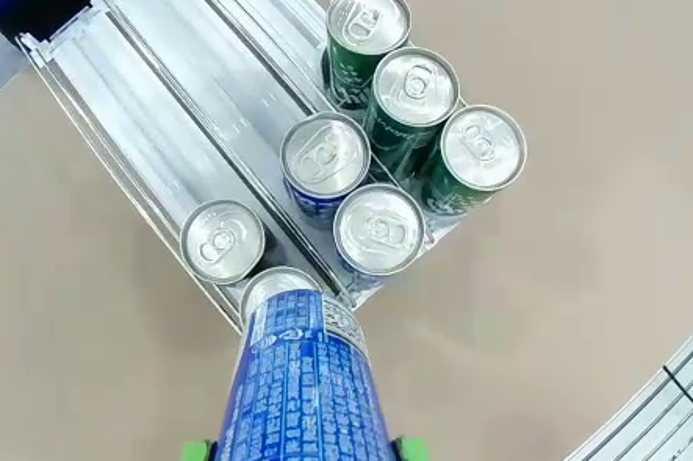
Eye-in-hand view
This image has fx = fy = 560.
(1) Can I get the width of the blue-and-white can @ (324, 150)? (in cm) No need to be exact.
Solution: Something like 5 centimeters.
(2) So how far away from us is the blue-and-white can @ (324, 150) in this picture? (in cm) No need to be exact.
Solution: 31 centimeters.
